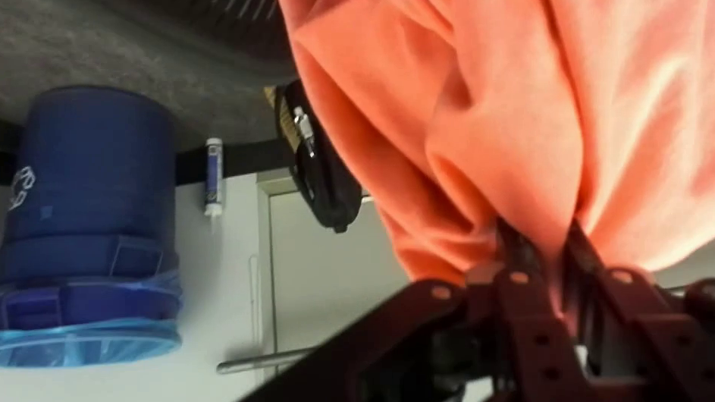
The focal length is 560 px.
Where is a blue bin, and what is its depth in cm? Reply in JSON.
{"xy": [91, 215], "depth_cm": 178.6}
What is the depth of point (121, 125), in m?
2.003
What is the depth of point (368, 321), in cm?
11.0
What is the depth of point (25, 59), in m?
1.831
